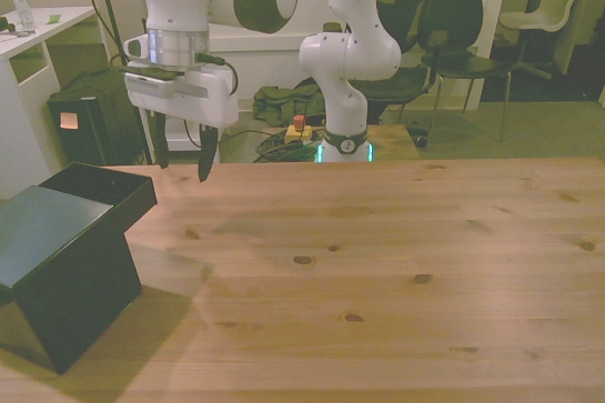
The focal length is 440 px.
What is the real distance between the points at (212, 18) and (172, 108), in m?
0.14
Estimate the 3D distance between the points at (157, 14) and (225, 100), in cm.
14.1
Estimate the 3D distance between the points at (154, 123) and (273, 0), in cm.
26.3
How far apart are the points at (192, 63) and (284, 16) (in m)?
0.14
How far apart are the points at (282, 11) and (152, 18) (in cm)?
17.5
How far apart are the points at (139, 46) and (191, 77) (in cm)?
9.0
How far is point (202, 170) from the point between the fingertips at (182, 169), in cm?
5.2
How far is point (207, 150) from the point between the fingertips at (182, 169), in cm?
7.3
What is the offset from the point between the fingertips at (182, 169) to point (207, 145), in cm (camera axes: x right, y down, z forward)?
4.9, -3.2, -5.4
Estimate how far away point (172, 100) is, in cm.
64.3
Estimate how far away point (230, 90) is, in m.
0.60
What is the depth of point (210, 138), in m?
0.65
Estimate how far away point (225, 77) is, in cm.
59.5
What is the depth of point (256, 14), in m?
0.59
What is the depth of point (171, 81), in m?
0.64
